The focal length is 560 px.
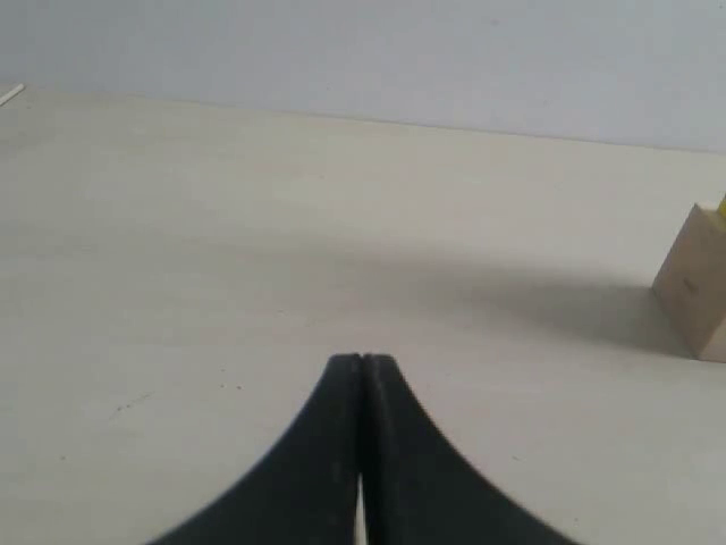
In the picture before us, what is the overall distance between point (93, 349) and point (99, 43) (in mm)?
421

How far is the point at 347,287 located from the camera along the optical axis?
1.359ft

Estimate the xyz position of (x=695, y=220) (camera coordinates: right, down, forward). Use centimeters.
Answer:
(23.3, -1.8, 39.3)

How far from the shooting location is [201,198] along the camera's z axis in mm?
496

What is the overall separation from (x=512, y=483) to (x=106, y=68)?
1.980 ft

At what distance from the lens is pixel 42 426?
11.83 inches

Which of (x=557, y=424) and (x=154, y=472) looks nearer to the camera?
(x=154, y=472)

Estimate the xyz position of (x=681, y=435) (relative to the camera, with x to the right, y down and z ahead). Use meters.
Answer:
(0.189, 0.111, 0.334)

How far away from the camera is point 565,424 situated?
333mm

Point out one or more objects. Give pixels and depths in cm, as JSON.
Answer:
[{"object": "large wood cube", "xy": [694, 293], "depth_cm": 39.2}]

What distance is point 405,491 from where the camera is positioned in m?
0.069

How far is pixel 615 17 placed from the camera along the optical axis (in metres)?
0.588

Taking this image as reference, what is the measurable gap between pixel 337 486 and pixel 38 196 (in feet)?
1.603

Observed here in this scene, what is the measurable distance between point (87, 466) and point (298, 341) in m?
0.136

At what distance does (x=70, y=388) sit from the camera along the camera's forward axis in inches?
12.65

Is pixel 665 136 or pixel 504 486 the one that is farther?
pixel 665 136

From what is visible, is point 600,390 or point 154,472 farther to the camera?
point 600,390

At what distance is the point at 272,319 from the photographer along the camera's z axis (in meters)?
0.380
